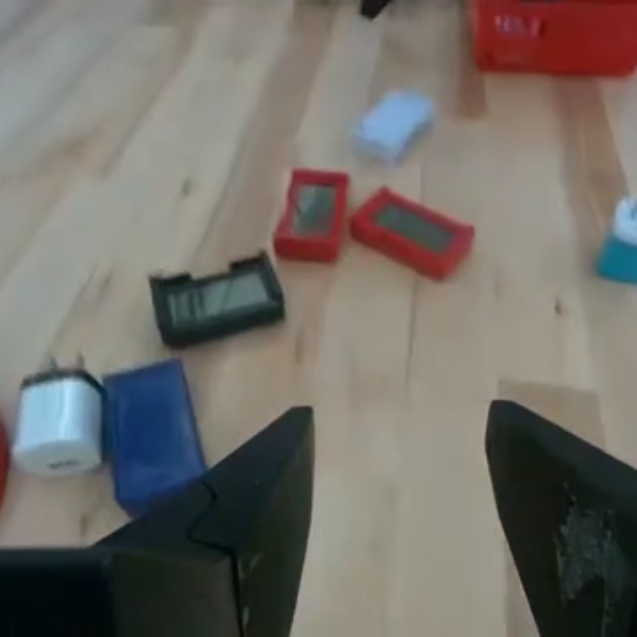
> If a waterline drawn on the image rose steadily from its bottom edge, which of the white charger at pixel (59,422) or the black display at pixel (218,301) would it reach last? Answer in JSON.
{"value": "the black display"}
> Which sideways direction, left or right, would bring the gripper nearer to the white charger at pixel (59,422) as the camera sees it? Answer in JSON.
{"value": "left"}
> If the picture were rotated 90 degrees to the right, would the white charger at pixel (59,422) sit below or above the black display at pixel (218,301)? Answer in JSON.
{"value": "above"}
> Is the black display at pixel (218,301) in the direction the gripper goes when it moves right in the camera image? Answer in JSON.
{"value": "no"}
